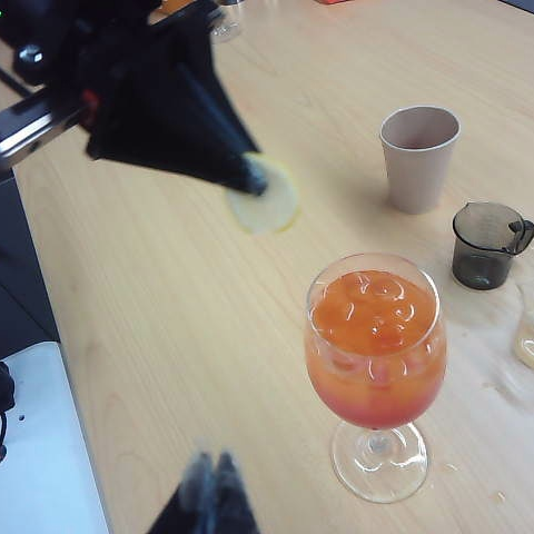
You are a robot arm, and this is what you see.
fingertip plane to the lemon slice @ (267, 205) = 0.168 m.
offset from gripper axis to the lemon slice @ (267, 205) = 0.007 m to the right and 0.024 m down.
